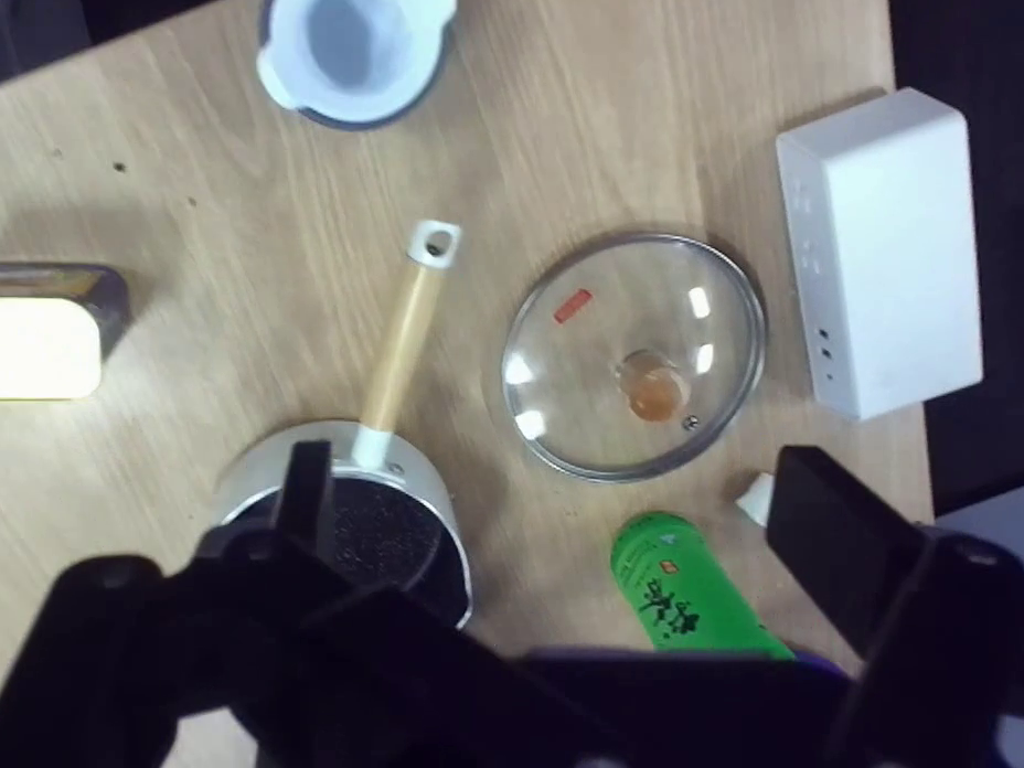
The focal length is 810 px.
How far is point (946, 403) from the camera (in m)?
1.454
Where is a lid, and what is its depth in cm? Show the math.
Position in the image: (622, 333)
Edge pixels: (551, 467), (709, 246)
Size in the image = √((709 − 551)² + (467 − 246)²) = 272 px
Physical size ≈ 17.5 cm
Distance = focal length × physical size ÷ size in the image = 810 × 17.5 ÷ 272 = 52.1 cm
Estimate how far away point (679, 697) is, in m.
0.089
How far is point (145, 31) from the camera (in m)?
0.445
